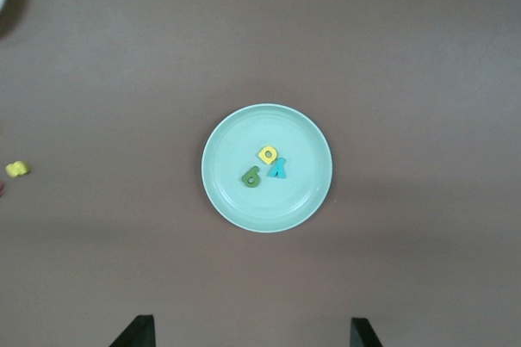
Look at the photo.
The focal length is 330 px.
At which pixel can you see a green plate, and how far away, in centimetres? [229, 168], 52.2 cm
